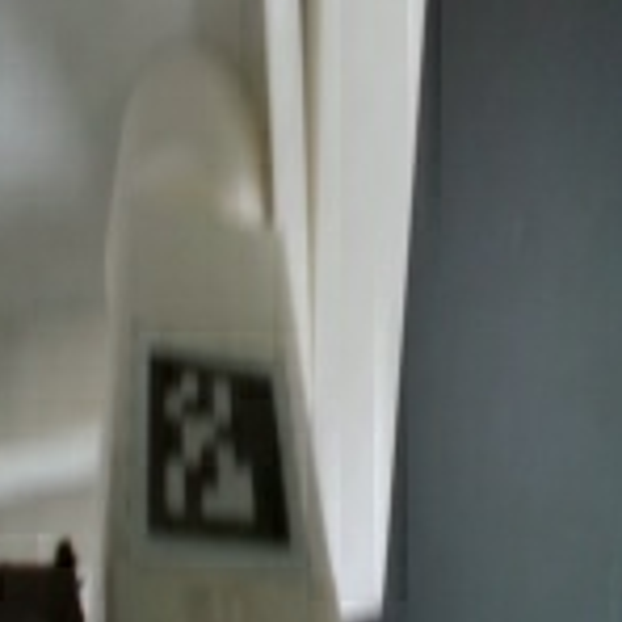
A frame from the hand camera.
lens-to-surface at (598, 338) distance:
20.0 centimetres
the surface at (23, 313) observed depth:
16.5 centimetres
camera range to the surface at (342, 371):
15.1 centimetres
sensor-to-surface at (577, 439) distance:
21.2 centimetres
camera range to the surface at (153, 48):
14.7 centimetres
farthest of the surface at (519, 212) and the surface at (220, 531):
the surface at (519, 212)
